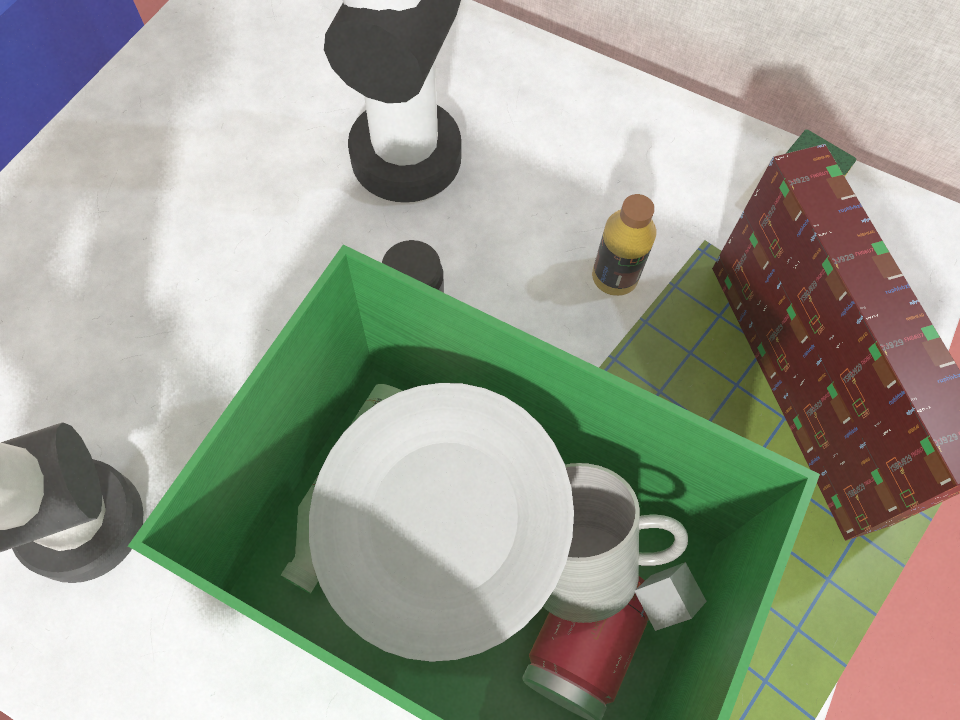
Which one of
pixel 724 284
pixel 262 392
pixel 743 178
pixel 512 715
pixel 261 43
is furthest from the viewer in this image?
pixel 261 43

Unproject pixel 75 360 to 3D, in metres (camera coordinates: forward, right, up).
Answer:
(0.819, -0.405, -0.001)

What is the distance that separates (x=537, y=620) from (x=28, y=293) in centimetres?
61.2

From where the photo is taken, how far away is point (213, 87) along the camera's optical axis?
968 millimetres

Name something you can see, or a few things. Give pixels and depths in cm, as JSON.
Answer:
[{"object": "mug", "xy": [598, 533], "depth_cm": 68.8}, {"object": "box", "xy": [843, 345], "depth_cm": 67.9}]

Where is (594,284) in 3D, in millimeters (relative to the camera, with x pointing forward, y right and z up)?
(868, 122, 80)

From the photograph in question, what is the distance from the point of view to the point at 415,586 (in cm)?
60.5

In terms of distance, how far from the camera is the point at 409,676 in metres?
0.70

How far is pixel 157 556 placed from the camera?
20.62 inches

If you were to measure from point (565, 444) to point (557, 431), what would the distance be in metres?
0.02

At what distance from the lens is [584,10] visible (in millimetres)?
1035

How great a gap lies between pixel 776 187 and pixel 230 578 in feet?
1.92

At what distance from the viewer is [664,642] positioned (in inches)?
28.19

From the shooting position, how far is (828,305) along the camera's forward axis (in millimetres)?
685

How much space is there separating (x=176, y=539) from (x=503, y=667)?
30.1 centimetres

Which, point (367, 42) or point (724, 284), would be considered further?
point (724, 284)

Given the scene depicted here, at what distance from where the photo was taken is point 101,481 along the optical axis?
28.85 inches

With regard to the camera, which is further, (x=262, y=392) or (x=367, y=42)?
(x=367, y=42)
